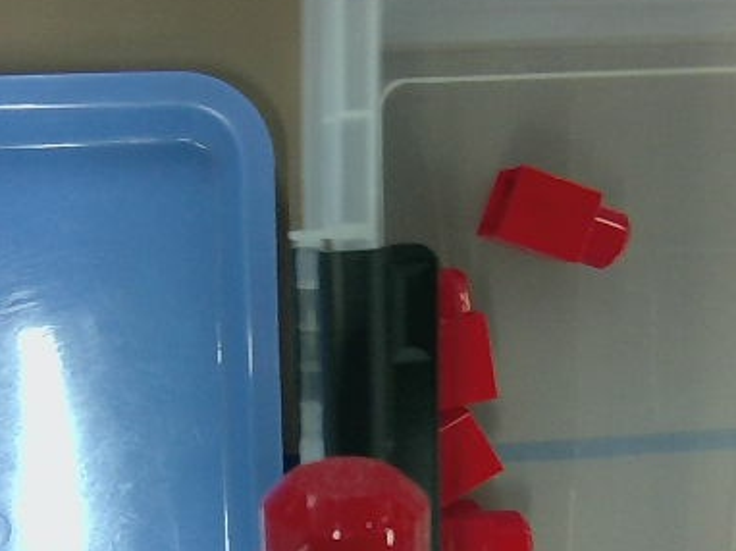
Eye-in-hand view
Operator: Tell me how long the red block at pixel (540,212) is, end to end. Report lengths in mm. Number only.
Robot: 59
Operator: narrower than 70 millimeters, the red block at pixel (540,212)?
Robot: yes
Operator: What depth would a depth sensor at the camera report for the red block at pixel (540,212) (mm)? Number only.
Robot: 367
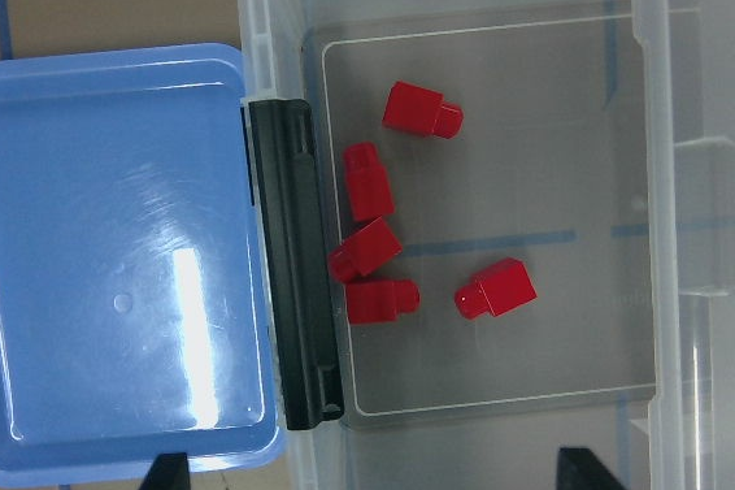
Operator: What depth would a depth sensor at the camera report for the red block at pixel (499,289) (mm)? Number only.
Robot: 465
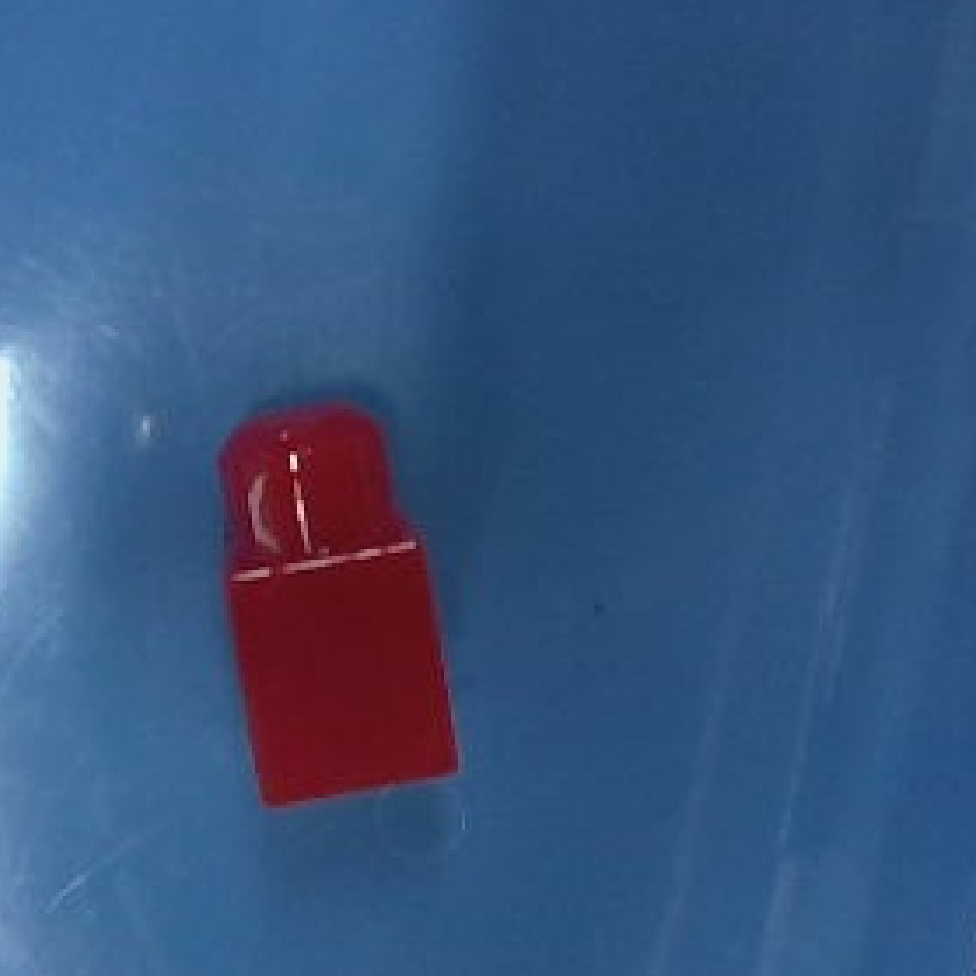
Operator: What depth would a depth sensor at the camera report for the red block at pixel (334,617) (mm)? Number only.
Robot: 250
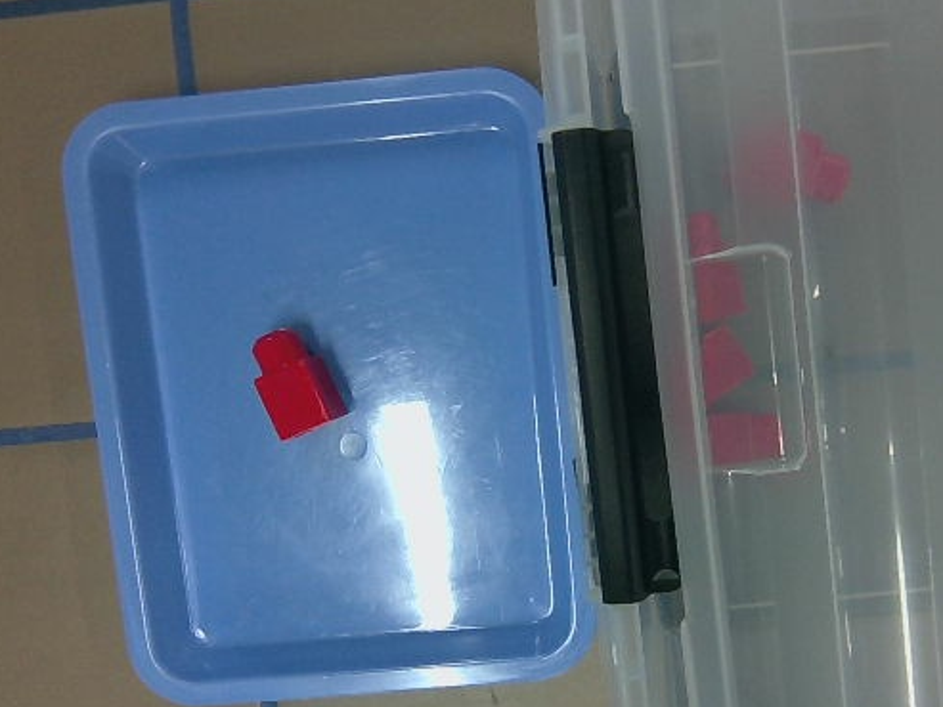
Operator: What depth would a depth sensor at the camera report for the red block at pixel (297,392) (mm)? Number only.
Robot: 481
